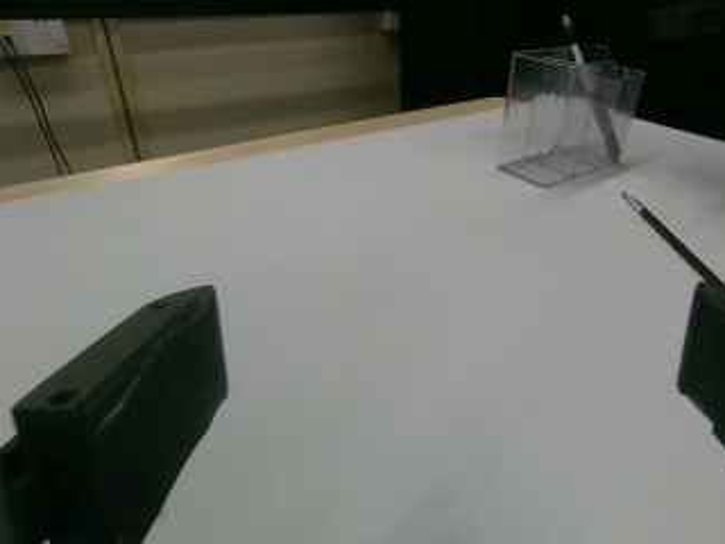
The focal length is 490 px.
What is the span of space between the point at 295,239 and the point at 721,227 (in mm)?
323

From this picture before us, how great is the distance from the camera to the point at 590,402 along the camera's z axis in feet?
0.701

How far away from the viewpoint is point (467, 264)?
1.021ft

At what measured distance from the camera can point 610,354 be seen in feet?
0.787

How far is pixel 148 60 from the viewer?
1.374 m

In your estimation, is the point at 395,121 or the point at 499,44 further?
the point at 499,44

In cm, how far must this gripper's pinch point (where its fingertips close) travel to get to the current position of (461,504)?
10.0

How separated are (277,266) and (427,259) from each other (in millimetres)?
94

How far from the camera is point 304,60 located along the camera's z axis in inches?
65.17

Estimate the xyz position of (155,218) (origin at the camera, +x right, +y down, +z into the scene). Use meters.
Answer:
(-0.144, -0.037, 0.356)

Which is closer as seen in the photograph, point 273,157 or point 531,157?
point 531,157

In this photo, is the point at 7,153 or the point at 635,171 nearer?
the point at 635,171

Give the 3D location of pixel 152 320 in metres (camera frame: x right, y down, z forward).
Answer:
(-0.033, 0.008, 0.080)

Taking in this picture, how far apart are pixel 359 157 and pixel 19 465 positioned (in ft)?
1.393

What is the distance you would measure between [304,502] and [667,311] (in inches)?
8.86

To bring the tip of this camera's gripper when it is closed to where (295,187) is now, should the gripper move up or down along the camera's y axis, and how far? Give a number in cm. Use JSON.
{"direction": "up", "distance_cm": 7.7}

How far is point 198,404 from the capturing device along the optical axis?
0.085m

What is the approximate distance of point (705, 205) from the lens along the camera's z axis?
389 millimetres

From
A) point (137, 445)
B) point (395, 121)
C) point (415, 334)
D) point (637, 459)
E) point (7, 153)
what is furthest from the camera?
point (7, 153)

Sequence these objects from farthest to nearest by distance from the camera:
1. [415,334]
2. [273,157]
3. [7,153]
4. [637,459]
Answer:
[7,153], [273,157], [415,334], [637,459]

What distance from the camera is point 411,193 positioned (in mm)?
398

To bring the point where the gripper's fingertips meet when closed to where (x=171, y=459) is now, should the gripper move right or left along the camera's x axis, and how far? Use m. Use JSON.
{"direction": "left", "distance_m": 0.048}

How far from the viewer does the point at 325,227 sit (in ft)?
1.147

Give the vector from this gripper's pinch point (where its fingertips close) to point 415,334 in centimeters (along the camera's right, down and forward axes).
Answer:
(0.9, 2.5, 14.1)

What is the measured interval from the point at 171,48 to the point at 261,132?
0.372m

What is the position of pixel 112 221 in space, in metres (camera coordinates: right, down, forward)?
(-0.172, -0.035, 0.353)

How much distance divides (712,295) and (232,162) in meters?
0.424
